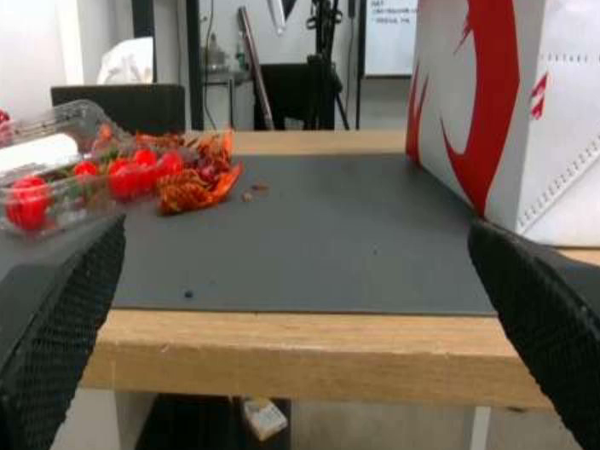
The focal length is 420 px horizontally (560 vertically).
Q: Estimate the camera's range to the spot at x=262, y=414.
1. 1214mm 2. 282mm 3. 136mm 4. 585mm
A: 1.
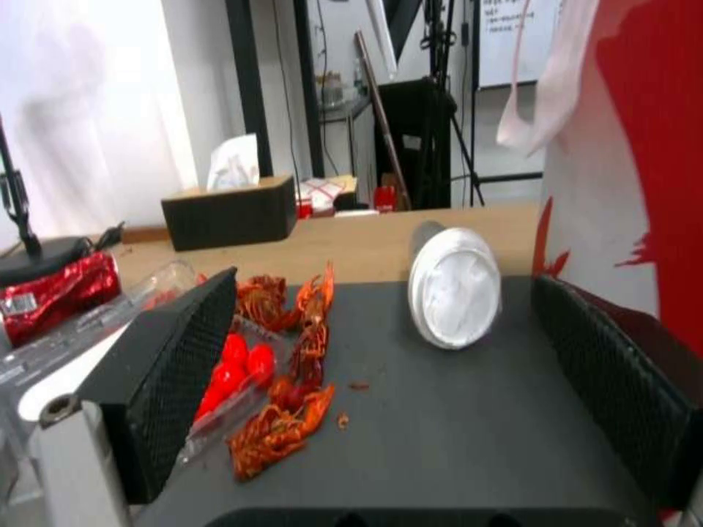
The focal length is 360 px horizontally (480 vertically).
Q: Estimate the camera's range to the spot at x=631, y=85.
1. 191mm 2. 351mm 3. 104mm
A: 1.
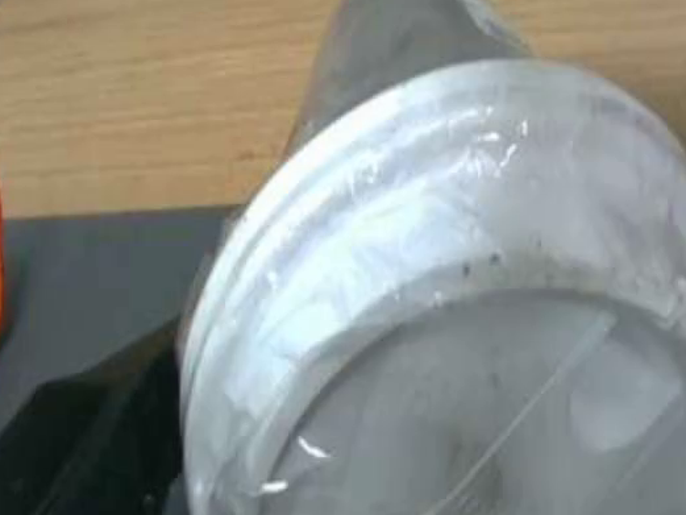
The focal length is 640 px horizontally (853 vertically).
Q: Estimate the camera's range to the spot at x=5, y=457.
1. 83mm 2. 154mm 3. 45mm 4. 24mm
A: 1.
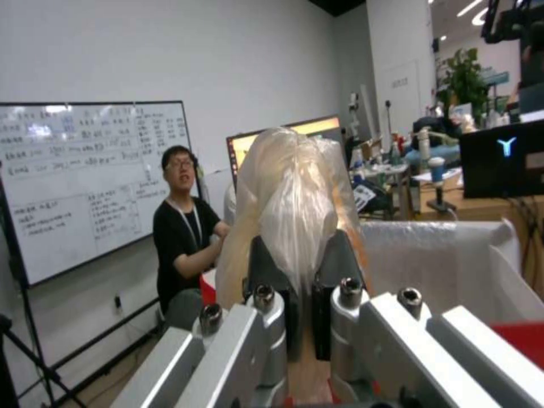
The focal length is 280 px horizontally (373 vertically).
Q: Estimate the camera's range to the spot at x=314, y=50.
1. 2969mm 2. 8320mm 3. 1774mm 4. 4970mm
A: 4.
